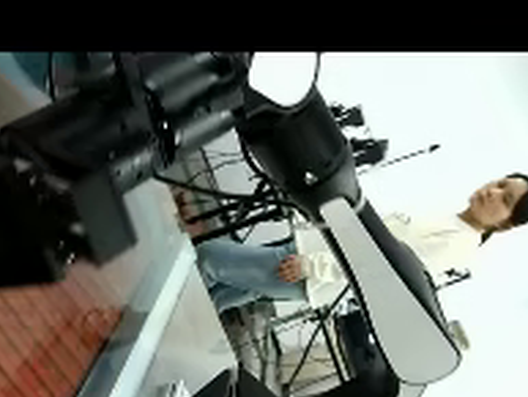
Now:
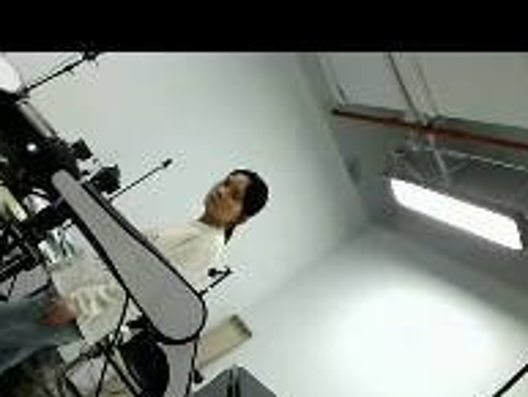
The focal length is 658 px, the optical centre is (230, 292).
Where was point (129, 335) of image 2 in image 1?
[347, 309]
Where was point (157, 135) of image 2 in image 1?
[431, 118]
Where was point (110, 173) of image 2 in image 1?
[379, 145]
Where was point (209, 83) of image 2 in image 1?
[504, 74]
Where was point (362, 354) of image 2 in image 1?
out of view
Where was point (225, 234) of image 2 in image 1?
[482, 237]
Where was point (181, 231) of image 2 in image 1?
[436, 223]
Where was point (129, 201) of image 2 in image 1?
[383, 178]
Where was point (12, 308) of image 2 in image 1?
[250, 253]
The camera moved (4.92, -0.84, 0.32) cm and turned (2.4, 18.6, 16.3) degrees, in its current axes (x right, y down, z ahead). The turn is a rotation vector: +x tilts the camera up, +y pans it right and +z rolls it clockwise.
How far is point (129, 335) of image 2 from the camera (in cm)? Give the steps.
In image 1: (347, 309)
Lens distortion: small
Without the rotation = (347, 309) rotated by (-2.4, -18.6, -16.3) degrees = (138, 333)
Disparity in x = 138 − 129 = 9 px, too small to triangulate
Depth by eye ≈ 320.7 cm
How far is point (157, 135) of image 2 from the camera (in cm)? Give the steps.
In image 1: (431, 118)
Lens distortion: small
Without the rotation = (431, 118) rotated by (-2.4, -18.6, -16.3) degrees = (163, 135)
Disparity in x = 163 − 157 = 6 px, too small to triangulate
Depth by eye ≈ 477.3 cm
